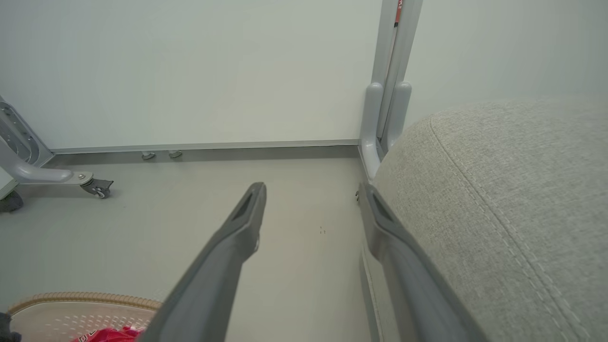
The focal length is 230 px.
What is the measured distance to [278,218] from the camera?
54.5 centimetres

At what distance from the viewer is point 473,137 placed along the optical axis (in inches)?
7.83

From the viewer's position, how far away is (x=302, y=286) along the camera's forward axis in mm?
429

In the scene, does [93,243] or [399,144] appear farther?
[93,243]

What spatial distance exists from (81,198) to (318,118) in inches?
26.84

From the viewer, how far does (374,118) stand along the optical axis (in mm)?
580

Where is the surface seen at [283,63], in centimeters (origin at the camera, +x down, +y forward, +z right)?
(-23.4, 51.2, -4.3)

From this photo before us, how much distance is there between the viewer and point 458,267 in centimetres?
15.5

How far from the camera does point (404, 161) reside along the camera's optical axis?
0.245 metres

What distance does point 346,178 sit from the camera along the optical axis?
2.073 ft

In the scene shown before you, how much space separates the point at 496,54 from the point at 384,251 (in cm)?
63.1

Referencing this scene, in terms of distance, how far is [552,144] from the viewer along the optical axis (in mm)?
166

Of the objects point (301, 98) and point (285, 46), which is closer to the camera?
point (285, 46)

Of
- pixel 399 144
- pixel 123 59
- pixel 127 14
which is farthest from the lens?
pixel 123 59

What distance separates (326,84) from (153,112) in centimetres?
44.2

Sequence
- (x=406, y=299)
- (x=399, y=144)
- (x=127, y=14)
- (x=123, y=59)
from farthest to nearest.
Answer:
(x=123, y=59) → (x=127, y=14) → (x=399, y=144) → (x=406, y=299)

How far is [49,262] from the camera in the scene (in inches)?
18.93

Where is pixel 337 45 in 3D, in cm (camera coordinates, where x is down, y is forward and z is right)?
(-26.2, 48.8, 7.3)

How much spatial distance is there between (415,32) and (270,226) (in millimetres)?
513

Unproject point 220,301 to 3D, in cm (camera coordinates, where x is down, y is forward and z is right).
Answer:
(3.6, 6.4, -2.3)

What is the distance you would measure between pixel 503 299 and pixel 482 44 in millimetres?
557

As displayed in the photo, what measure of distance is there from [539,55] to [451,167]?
0.553 meters
